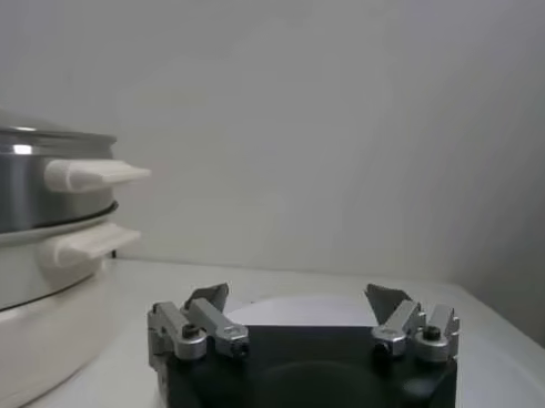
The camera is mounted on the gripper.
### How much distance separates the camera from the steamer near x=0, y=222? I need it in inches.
Its depth is about 10.2in.

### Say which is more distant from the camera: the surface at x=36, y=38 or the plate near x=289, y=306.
The surface at x=36, y=38.

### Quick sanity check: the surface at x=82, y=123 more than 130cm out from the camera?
Nope.

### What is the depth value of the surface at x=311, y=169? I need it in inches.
Somewhere near 25.2in.

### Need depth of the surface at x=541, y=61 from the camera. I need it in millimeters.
The surface at x=541, y=61 sits about 595mm away.

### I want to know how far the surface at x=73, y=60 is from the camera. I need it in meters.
It's roughly 0.640m from the lens.

